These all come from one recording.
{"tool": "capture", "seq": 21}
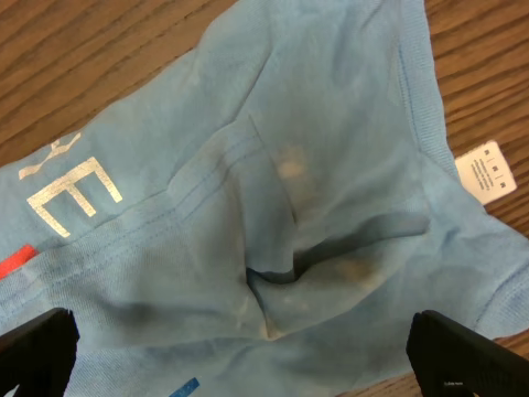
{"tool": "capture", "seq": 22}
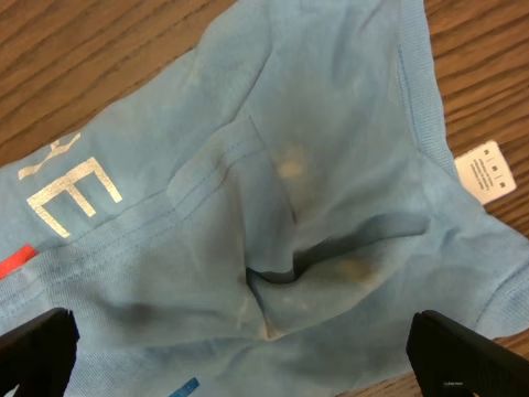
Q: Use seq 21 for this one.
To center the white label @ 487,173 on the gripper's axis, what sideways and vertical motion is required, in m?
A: Approximately 0.117 metres right and 0.011 metres up.
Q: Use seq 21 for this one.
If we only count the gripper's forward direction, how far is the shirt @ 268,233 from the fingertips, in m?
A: 0.066 metres along the approach axis.
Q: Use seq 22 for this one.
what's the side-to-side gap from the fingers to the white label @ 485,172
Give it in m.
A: Should be 0.116 metres right.
